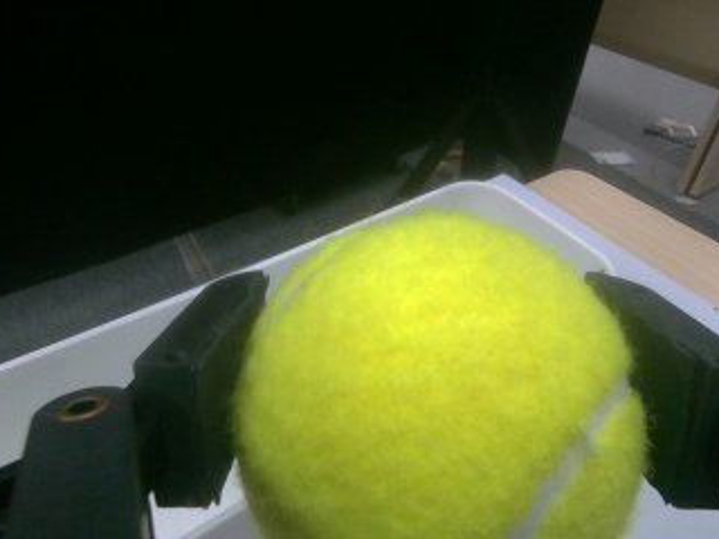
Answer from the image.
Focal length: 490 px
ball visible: Yes
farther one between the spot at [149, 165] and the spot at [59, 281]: The spot at [59, 281]
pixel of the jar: No jar in view
